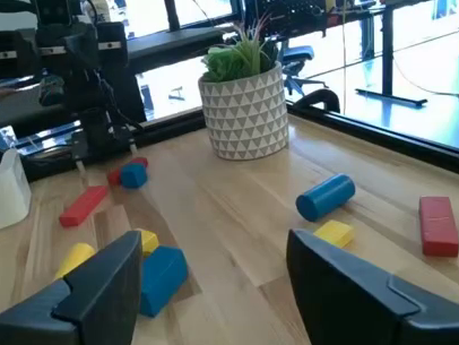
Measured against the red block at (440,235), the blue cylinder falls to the left in the image.
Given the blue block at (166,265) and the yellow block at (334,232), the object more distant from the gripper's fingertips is the yellow block.
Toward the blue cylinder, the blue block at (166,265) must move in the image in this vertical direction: up.
